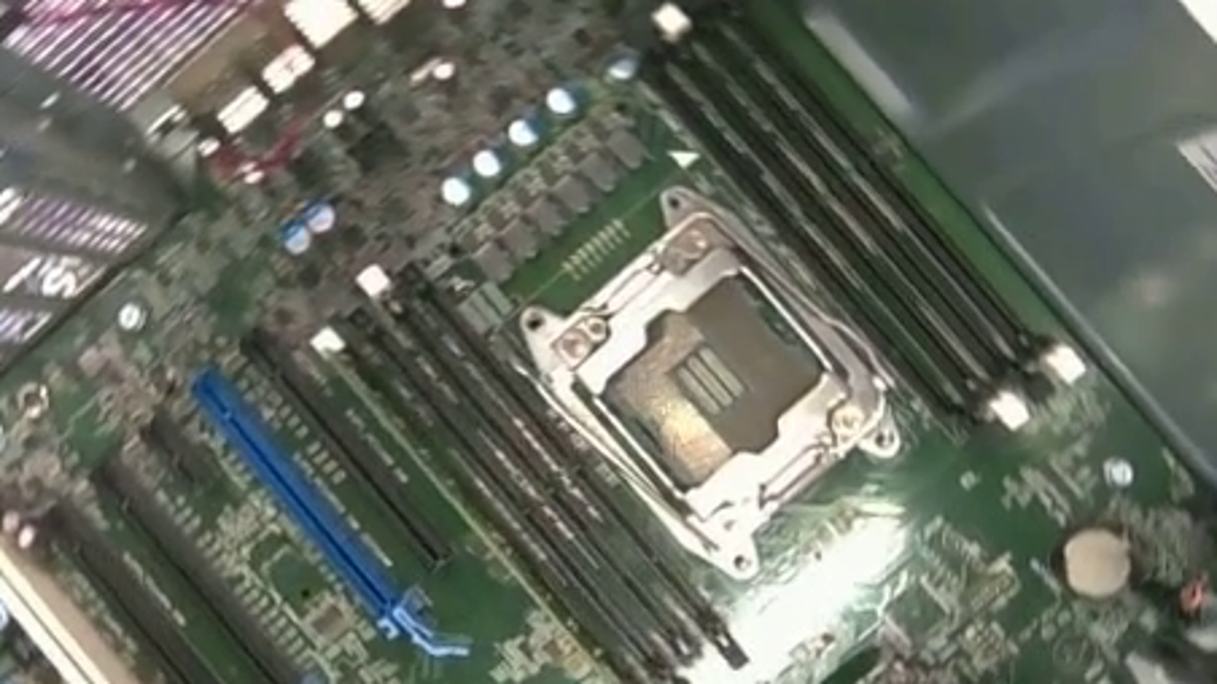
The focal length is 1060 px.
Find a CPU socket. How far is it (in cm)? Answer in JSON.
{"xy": [704, 370], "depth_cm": 31.6}
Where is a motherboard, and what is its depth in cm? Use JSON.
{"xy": [561, 354], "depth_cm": 31.6}
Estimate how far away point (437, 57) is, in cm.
32.0
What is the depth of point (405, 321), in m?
0.317
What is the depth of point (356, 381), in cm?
30.5
